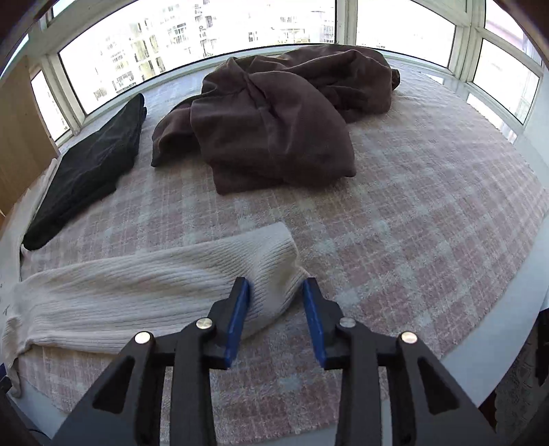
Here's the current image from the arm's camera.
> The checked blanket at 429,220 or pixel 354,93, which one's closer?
checked blanket at 429,220
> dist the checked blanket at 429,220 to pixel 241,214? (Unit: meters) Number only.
0.175
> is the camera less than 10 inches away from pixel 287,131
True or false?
True.
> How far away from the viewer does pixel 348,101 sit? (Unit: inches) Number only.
9.0
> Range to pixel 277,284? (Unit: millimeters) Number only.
120
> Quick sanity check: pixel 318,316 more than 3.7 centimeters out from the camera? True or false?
True.
